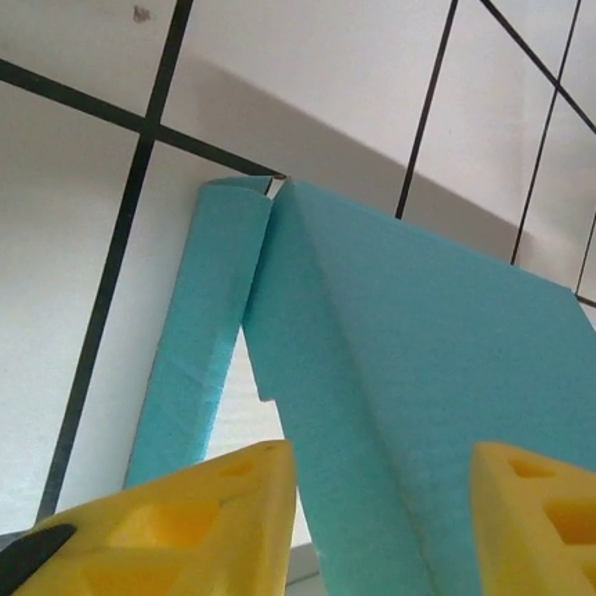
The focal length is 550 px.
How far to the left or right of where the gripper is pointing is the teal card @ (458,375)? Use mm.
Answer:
right by 21 millimeters
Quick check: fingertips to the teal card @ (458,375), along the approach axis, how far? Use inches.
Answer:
around 1.9 inches
